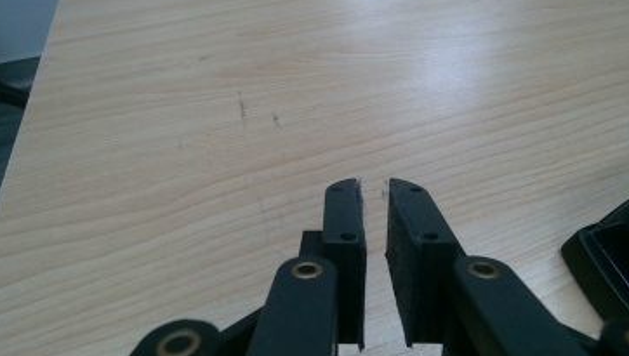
Which is at a greater distance from the camera, the spot at <86, 280> or the spot at <576, 87>? -> spot at <576, 87>
Give me the depth of the spot at <386, 72>. (Unit: metres) Just the number. -> 0.28
Kindly provide the distance between the spot at <376, 221> and the spot at <86, 280>. (Unit: metres) Just the number. -> 0.15
Is the spot at <376, 221> out past 0.087 m from the camera? -> yes
Verify: the spot at <47, 235> has smaller depth from the camera than the spot at <242, 290>. -> no
I want to know how far the spot at <25, 4> is from the camera. (Unit: metres) Just the number. -> 1.20
